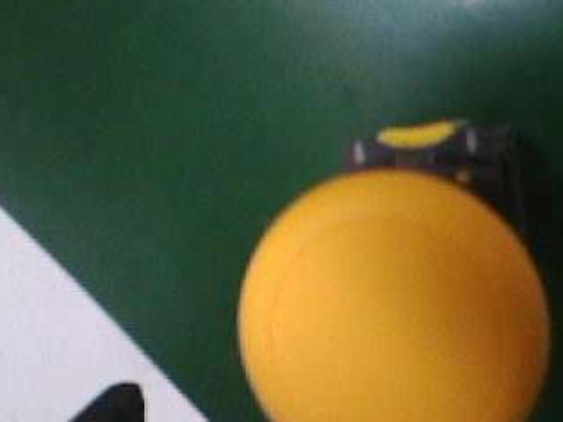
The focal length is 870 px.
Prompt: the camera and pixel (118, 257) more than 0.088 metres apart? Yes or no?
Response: Yes

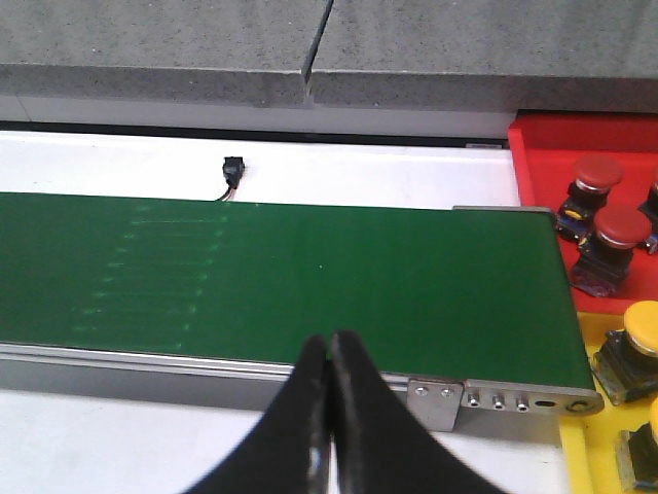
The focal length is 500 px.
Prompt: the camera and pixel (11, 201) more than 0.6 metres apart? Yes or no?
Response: No

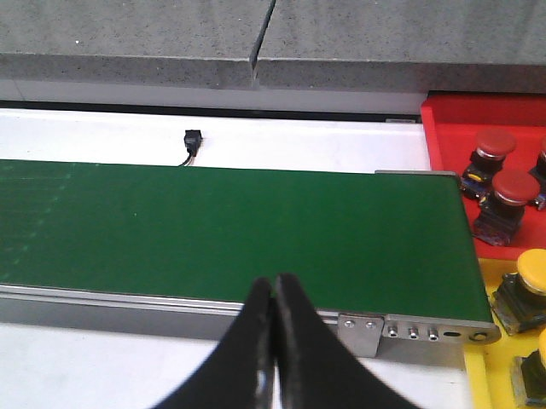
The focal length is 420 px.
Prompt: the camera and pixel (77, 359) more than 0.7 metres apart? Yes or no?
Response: No

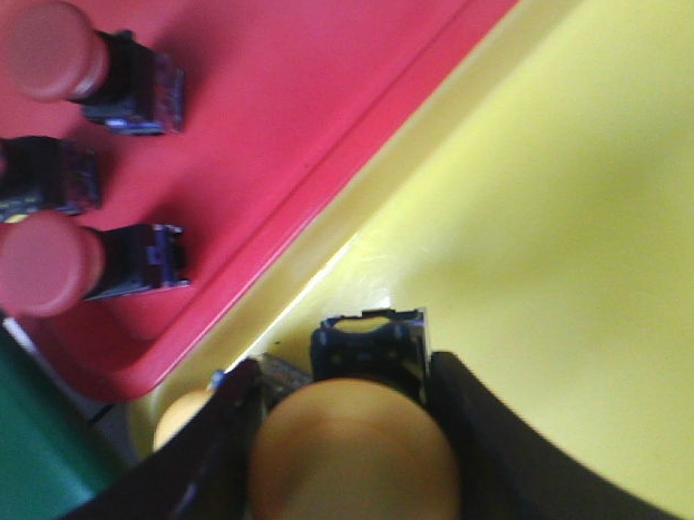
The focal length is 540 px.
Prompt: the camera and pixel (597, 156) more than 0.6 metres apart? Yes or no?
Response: No

